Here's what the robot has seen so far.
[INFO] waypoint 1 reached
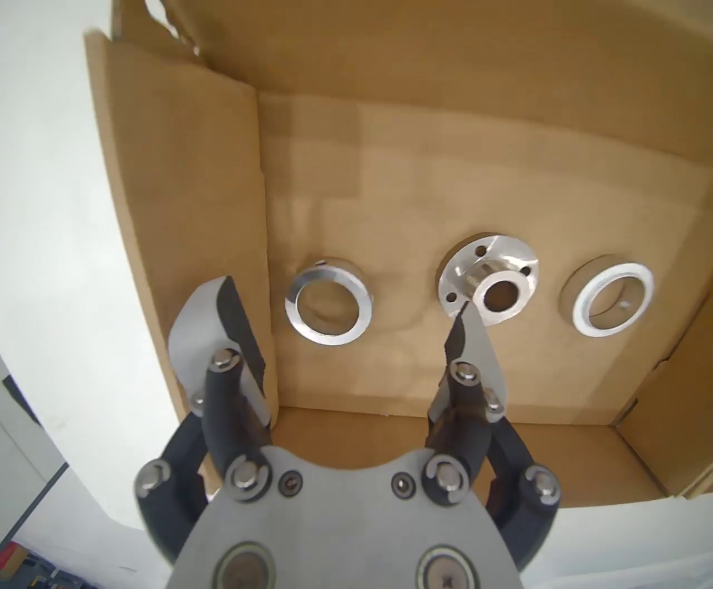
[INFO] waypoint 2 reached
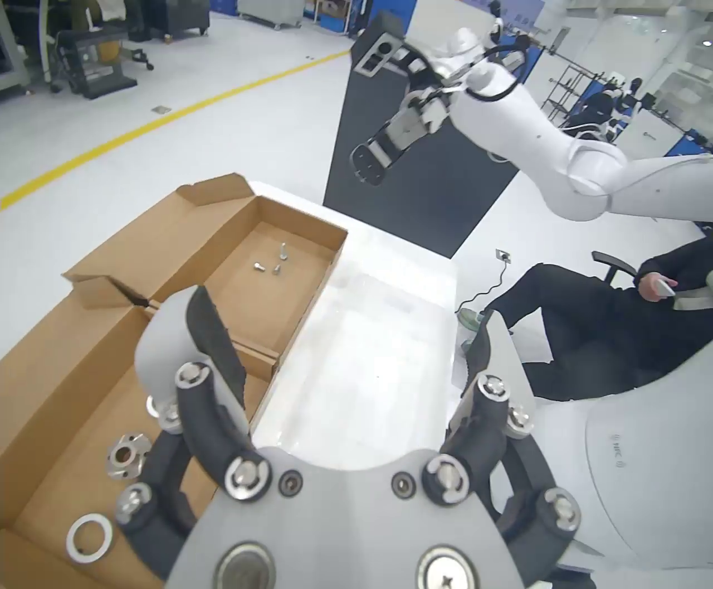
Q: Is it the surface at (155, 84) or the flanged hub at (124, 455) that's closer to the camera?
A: flanged hub at (124, 455)
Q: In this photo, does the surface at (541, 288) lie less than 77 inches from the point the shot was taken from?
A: yes
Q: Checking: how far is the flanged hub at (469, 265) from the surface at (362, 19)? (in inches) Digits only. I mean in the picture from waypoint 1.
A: 4.4
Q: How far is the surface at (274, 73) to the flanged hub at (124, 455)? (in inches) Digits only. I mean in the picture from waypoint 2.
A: 164.5
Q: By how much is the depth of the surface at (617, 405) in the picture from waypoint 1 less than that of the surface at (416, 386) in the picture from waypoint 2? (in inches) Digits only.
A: 10.7
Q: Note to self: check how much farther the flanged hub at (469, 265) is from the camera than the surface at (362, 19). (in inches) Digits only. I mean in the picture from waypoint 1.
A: 2.7
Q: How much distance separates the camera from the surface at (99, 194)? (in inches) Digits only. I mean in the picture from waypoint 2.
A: 56.4
